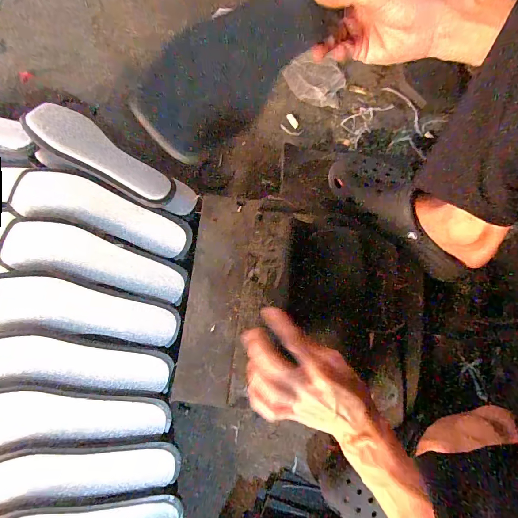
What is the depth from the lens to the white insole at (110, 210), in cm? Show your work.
Opposite edges: (13, 185), (190, 236)
Actual span parallel to the image plane ≈ 26.8 cm
Span in the image = √((190 - 13)² + (236 - 185)²) = 184 px
Focal length ≈ 330 px
Distance = focal length · actual span / span in the image = 330 · 26.8 / 184 = 48.1 cm
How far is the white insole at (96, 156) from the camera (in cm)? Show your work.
Opposite edges: (24, 115), (171, 190)
Actual span parallel to the image plane ≈ 24.4 cm
Span in the image = √((171 - 24)² + (190 - 115)²) = 165 px
Distance = focal length · actual span / span in the image = 330 · 24.4 / 165 = 48.8 cm
